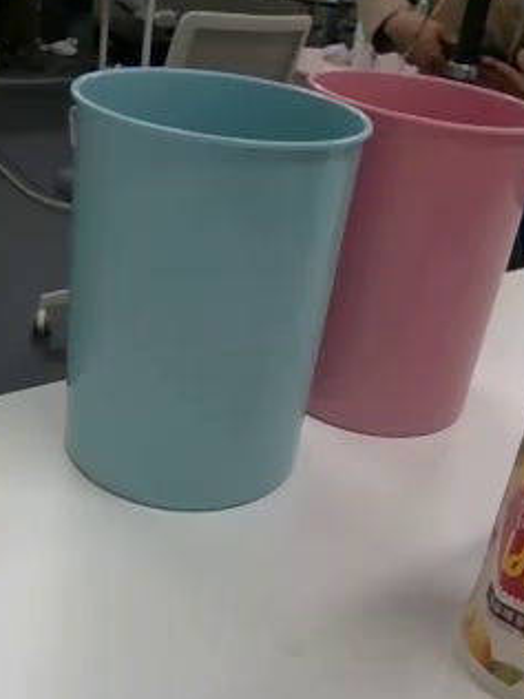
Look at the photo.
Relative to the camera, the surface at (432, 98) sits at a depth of 0.60 m.
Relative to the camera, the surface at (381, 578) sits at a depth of 0.44 m.
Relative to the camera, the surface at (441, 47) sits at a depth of 1.27 m.
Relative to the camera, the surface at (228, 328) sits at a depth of 0.41 m.
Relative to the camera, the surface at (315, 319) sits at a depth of 0.45 m.
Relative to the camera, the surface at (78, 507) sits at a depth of 0.45 m.
